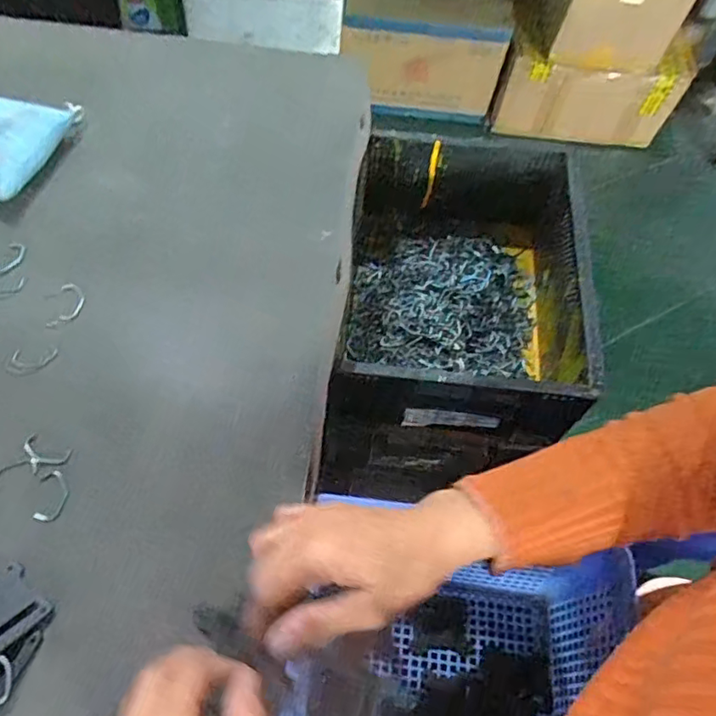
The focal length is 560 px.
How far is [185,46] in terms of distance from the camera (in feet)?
2.112

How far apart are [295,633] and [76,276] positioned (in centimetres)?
34.5

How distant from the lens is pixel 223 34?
1.485 m

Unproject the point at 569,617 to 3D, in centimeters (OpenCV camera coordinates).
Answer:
(16.2, 20.2, 43.1)

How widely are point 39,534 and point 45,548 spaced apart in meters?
0.011

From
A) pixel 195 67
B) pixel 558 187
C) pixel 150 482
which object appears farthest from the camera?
pixel 558 187

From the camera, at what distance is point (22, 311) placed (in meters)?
0.431

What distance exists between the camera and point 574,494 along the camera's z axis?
32.7cm

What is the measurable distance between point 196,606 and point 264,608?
0.204 ft

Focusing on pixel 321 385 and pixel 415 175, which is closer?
pixel 321 385

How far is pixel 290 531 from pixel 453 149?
21.04 inches

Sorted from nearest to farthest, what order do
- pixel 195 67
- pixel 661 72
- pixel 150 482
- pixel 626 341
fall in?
pixel 150 482, pixel 195 67, pixel 626 341, pixel 661 72

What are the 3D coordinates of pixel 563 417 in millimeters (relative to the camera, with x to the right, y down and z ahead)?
(199, 62, 569)

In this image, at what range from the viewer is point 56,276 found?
45.6 cm

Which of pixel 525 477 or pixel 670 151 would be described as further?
pixel 670 151

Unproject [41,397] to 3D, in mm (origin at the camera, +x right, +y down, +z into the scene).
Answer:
(-231, 30, 388)

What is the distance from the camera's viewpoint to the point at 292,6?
1427 millimetres

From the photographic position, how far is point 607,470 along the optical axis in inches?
13.10

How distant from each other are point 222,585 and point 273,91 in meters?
0.495

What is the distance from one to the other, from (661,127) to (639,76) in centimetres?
23.5

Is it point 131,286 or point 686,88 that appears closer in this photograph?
point 131,286

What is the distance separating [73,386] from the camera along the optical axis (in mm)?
399

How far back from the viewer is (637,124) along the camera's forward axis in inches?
70.77
